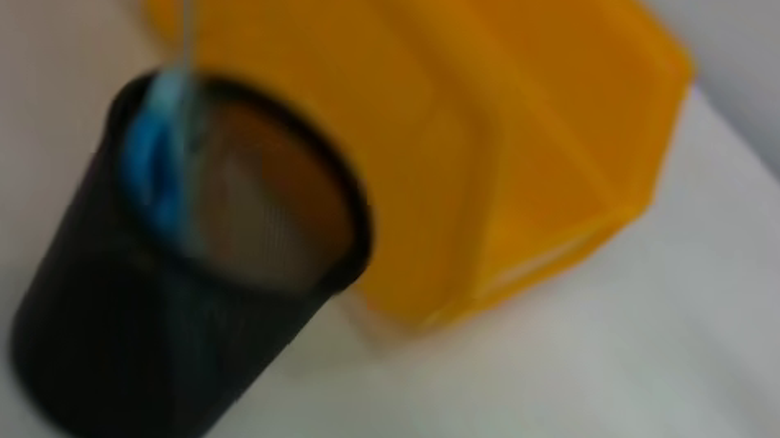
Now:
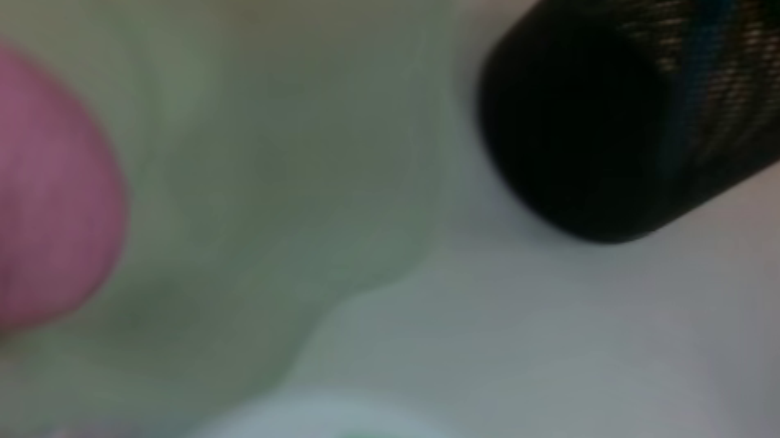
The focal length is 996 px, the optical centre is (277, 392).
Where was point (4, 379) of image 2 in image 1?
out of view
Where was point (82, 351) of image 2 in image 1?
out of view
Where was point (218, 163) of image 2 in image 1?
out of view
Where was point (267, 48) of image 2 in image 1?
out of view
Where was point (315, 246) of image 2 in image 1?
out of view
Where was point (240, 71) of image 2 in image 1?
out of view
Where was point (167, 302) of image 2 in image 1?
out of view
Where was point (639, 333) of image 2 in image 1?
out of view
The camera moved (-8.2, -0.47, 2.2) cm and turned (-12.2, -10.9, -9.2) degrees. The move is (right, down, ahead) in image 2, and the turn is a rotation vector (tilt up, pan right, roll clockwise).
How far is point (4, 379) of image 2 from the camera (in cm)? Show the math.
Same point in image 1: out of view, so can't triangulate
Depth by eye: about 23.6 cm
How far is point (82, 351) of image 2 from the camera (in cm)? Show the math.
Same point in image 1: out of view, so can't triangulate
Depth by eye: about 24.4 cm
